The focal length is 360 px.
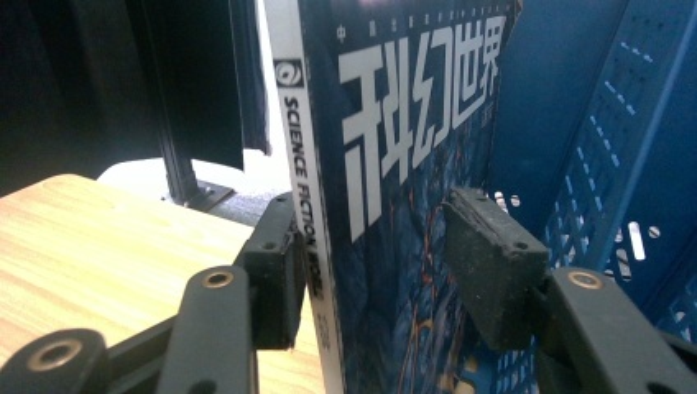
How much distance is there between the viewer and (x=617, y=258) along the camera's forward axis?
0.24 meters

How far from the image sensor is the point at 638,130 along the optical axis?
12.6 centimetres

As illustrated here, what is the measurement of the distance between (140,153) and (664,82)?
165.0cm

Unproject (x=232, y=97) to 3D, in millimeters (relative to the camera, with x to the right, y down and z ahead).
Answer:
(-425, -365, 1316)

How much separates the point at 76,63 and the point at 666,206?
154.9 centimetres

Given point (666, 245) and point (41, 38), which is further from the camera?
point (41, 38)

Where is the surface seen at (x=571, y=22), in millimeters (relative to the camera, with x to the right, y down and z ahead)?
(117, -91, 186)

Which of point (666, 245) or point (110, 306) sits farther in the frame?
point (110, 306)

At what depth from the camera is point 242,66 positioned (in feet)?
5.61

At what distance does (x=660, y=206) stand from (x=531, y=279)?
0.20 meters

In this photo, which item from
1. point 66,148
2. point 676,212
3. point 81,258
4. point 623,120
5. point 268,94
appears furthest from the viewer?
point 268,94

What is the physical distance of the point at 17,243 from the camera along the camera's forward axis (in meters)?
0.39

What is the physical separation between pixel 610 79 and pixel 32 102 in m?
1.43

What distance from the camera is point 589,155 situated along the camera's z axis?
6.93 inches

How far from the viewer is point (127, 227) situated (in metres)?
0.42

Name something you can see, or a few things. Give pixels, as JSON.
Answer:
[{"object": "upright magazine", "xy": [401, 164]}]

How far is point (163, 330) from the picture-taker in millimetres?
61

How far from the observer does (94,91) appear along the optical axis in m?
1.26
